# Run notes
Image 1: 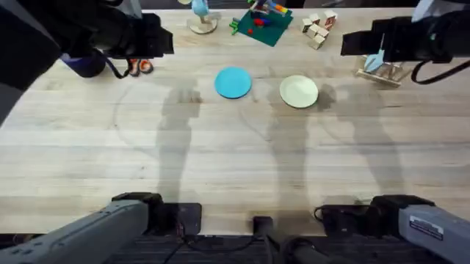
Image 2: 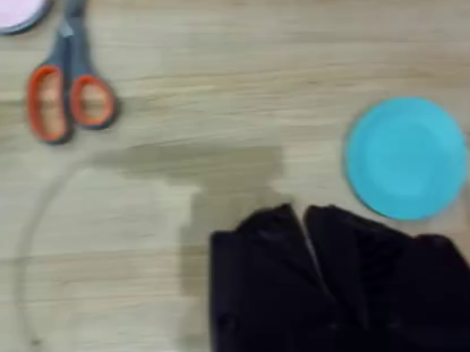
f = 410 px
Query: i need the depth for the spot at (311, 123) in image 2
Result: 39.4 cm.
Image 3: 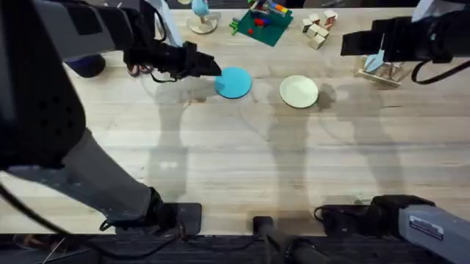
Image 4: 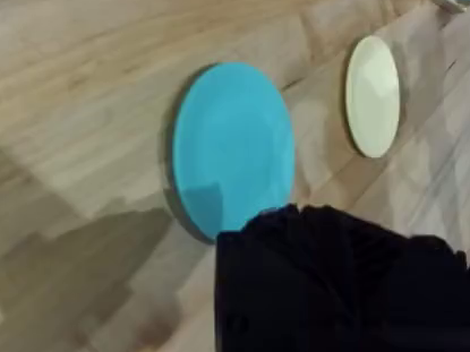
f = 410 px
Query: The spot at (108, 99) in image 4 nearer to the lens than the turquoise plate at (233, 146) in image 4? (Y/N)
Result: Y
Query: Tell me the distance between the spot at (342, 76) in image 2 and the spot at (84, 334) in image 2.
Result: Around 33.5 cm.
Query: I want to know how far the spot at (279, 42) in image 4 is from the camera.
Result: Looks like 30.5 cm.
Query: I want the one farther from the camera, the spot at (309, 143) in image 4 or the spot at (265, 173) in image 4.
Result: The spot at (309, 143) in image 4.
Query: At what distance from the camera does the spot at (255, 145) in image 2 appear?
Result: It's 38.6 cm away.
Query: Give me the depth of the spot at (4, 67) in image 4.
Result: Its depth is about 16.4 cm.
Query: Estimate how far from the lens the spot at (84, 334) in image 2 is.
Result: Close to 35.4 cm.
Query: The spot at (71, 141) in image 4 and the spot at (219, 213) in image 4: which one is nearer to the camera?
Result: Looks like the spot at (71, 141) in image 4.
